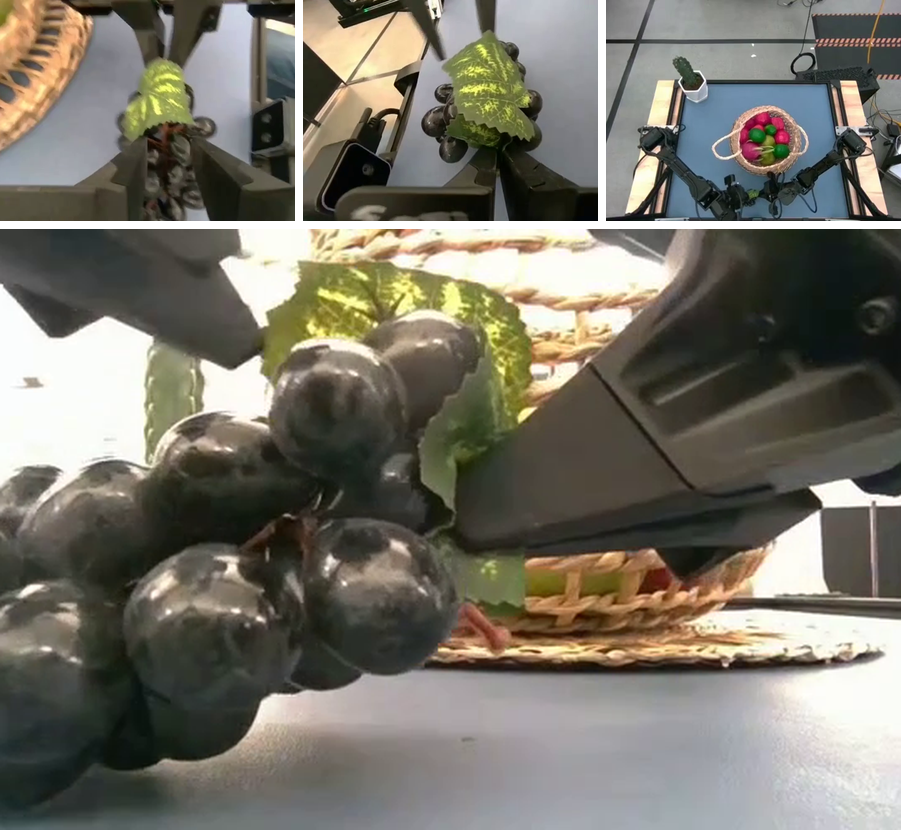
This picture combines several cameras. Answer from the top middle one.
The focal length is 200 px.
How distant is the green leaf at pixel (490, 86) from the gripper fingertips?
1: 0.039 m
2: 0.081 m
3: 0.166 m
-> 1
